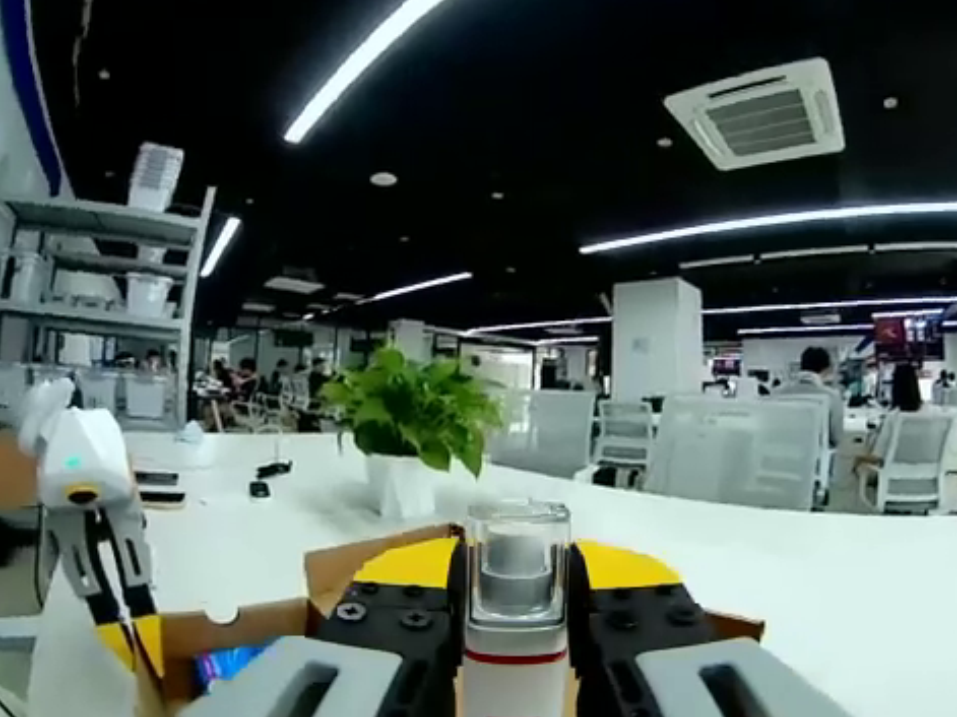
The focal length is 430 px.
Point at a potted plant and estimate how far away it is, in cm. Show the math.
Position in the image: (415, 415)
Edges: (381, 351), (444, 469)
Apparent span = √((444 - 381)² + (469 - 351)²) = 134 px
Actual span ≈ 25.0 cm
Depth = focal length · actual span / apparent span = 430 · 25.0 / 134 = 80.2 cm
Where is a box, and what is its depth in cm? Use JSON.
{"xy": [189, 636], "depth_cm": 19.7}
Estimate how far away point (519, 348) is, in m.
5.59
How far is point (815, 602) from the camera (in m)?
0.36
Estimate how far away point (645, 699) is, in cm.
4.5
